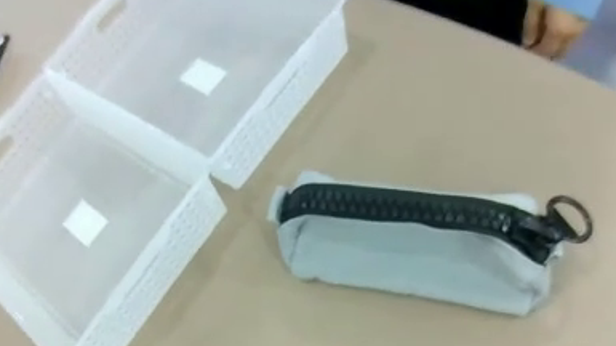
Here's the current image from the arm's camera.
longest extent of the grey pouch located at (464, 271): 22 cm.
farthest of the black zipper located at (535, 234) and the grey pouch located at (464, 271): The grey pouch.
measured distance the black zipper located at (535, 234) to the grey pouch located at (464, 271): 9 cm.
